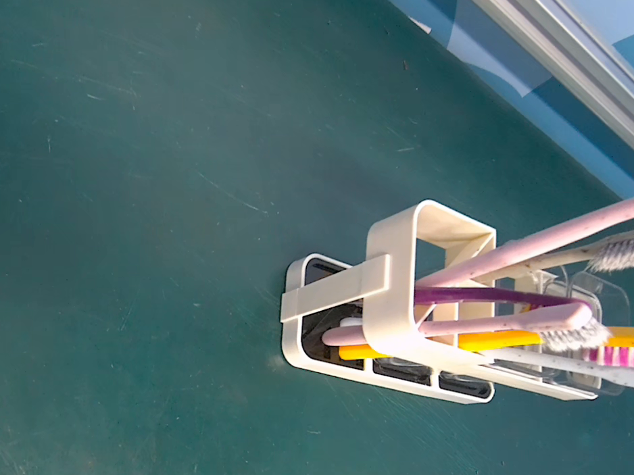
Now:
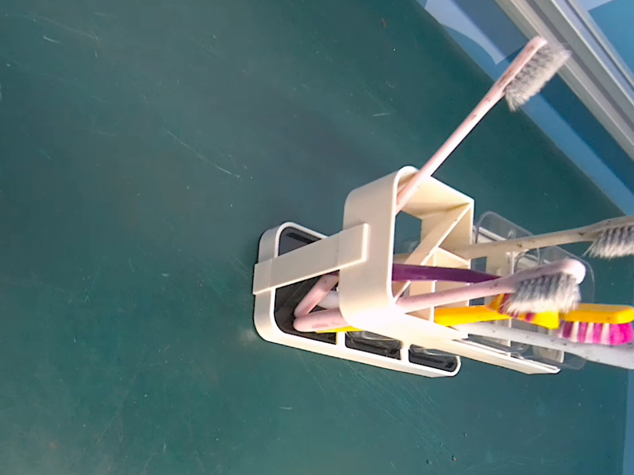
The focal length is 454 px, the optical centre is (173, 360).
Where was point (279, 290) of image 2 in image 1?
[306, 318]
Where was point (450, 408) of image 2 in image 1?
[485, 435]
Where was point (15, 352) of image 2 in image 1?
[57, 376]
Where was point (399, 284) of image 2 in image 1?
[422, 308]
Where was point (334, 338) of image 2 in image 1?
[361, 365]
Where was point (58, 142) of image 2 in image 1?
[98, 185]
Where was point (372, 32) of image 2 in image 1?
[393, 72]
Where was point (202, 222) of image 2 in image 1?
[230, 255]
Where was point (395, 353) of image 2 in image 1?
[424, 379]
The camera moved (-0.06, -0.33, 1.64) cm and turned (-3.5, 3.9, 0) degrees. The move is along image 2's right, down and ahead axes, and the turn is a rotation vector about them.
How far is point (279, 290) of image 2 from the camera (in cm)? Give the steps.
Match in image 1: (306, 318)
Lens distortion: small
Corrected for the turn = (306, 318) rotated by (3.5, -3.9, 0) degrees = (274, 291)
Disparity in x = 274 - 279 = -5 px, too small to triangulate
Depth ≈ 31.4 cm
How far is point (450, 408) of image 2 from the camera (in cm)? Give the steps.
Match in image 1: (485, 435)
Lens distortion: small, but non-square pixels can throw off triangulation
Depth ≈ 43.7 cm
